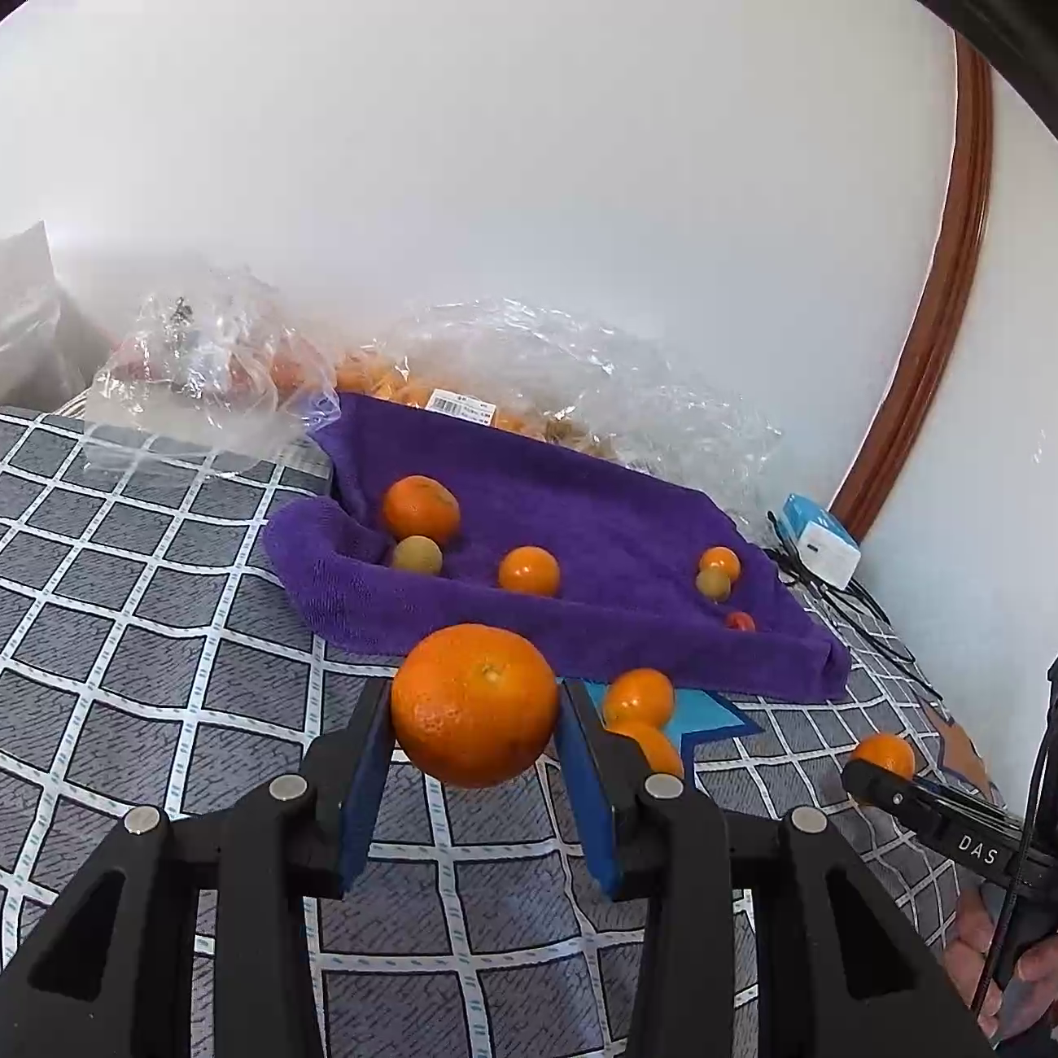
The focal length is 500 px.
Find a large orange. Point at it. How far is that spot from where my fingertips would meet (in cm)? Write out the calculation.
Where the fingertips would meet: at (473, 697), depth ≈ 13.1 cm
Large orange: at (474, 696), depth ≈ 10.1 cm
Ahead = object depth − fingertip depth = 10.1 − 13.1 = -3.0 cm
Right of the fingertips ≈ 0.0 cm
Down from the fingertips ≈ -0.8 cm
Distance = √(ahead² + right² + down²) = √((-3.0)² + 0.0² + (-0.8)²) = 3.1 cm
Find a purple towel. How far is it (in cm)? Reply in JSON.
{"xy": [628, 538], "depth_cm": 35.7}
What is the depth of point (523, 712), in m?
0.103
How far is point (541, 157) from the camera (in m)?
0.380
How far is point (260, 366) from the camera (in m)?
0.308
